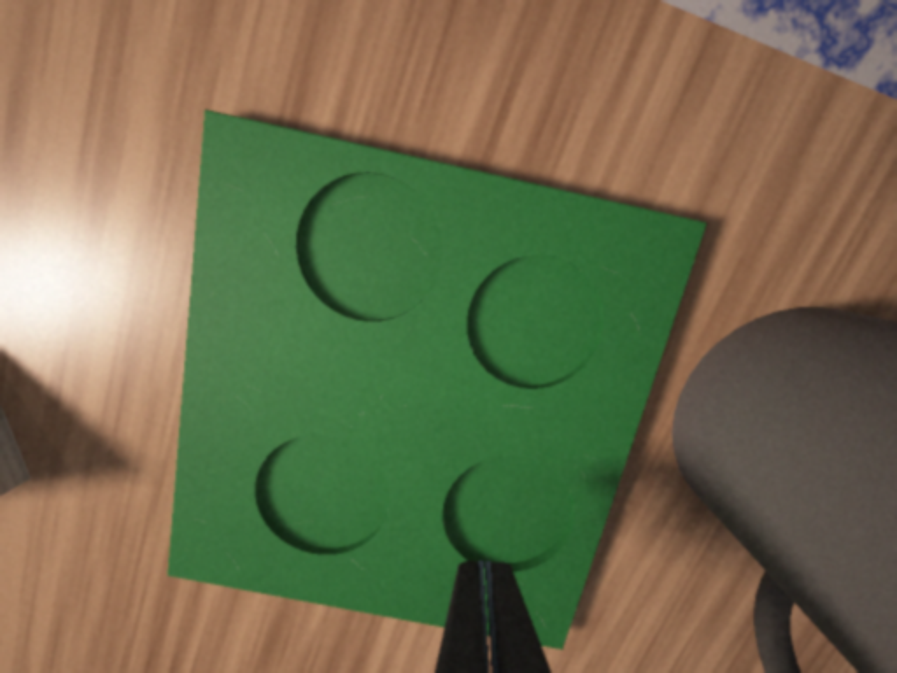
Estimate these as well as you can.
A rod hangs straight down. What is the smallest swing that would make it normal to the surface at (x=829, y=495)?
roughly 90°
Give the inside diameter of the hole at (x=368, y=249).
roughly 5 centimeters
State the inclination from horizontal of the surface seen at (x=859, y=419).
roughly 90°
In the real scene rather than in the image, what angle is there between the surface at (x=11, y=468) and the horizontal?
roughly 90°
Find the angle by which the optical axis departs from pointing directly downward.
roughly 13°
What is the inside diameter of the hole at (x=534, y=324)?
roughly 4 centimeters
